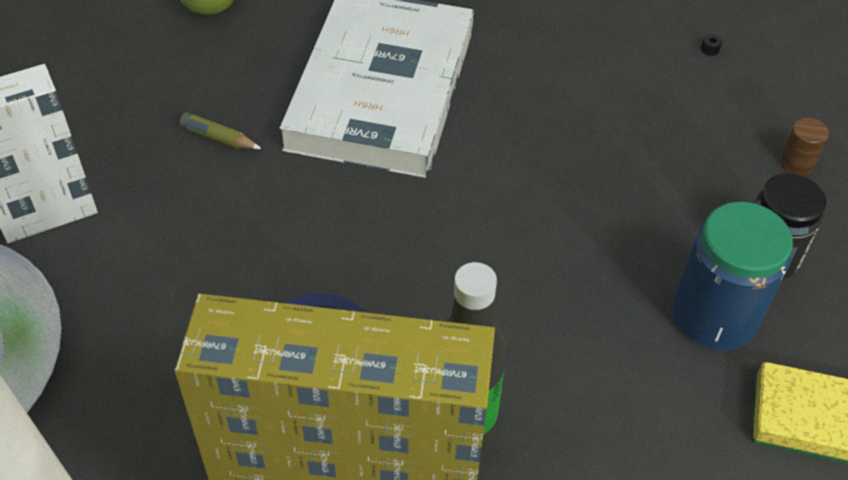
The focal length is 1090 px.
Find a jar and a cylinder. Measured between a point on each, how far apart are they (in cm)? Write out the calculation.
Jar: at (732, 275), depth ≈ 93.9 cm
Cylinder: at (804, 146), depth ≈ 112.6 cm
Offset in the image plane ≈ 18.0 cm
Depth offset = 112.6 − 93.9 = 18.7 cm
Total distance = √(offset in the image plane² + depth offset²) = √(18.0² + 18.7²) = 26.0 cm
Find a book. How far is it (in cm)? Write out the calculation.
Pixel: (379, 84)
Edge pixels: (309, 59), (450, 102)
Span in the image = √((450 − 309)² + (102 − 59)²) = 147 px
Actual span ≈ 16.6 cm
Distance from the camera = focal length × actual span / span in the image = 1090 × 16.6 / 147 = 123.1 cm
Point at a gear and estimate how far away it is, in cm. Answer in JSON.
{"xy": [711, 45], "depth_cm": 126.1}
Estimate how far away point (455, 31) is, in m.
1.238
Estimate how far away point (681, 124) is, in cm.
120.4
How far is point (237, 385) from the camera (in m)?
0.676
